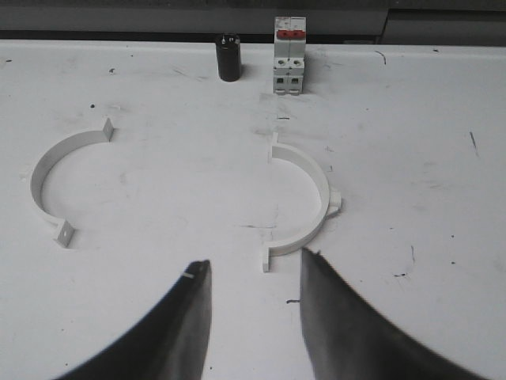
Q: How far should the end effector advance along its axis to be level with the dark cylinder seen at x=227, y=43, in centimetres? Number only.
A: 38.6
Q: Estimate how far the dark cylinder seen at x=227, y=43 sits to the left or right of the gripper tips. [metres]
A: left: 0.033
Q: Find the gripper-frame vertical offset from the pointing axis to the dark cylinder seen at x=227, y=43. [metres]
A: up: 0.061
